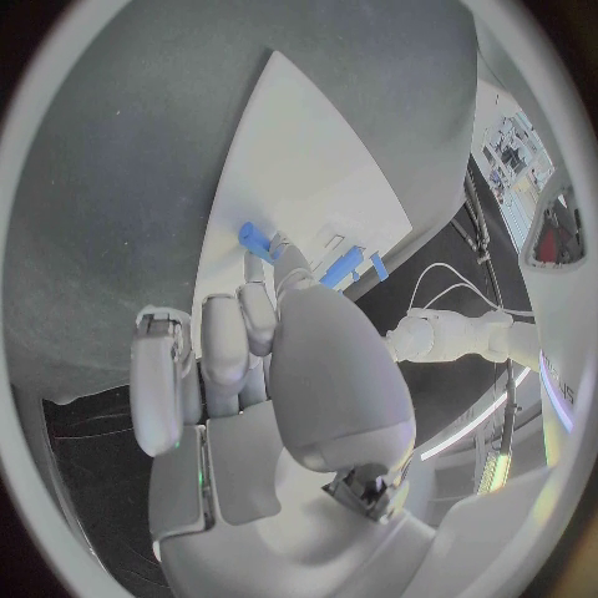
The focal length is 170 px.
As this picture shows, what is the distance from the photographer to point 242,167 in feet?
0.26

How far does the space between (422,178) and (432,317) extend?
0.32 metres

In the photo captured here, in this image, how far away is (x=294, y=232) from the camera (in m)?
0.14

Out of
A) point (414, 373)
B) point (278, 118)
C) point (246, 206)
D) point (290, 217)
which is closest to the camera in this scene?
point (278, 118)

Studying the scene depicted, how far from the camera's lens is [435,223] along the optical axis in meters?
0.38

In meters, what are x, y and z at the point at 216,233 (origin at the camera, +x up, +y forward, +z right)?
(0.036, 0.106, -0.052)

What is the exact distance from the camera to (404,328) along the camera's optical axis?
0.37 metres

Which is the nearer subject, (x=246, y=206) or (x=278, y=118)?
(x=278, y=118)

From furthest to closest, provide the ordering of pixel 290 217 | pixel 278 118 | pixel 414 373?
pixel 414 373
pixel 290 217
pixel 278 118

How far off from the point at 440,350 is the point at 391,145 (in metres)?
0.42

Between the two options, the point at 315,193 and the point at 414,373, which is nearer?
the point at 315,193

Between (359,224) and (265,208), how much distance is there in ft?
0.41

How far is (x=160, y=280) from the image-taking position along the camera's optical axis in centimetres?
11.6

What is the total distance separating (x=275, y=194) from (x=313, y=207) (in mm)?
37

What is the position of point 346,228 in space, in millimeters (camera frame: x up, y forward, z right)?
(63, 179, 62)

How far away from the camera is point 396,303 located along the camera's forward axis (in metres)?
0.68

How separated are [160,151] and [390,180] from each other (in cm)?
18.8

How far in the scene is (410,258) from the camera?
62.5 cm

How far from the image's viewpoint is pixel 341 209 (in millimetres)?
146

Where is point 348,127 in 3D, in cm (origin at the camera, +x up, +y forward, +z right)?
(8.4, 7.9, 3.4)

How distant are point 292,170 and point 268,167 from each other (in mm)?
16

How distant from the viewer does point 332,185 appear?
115 mm
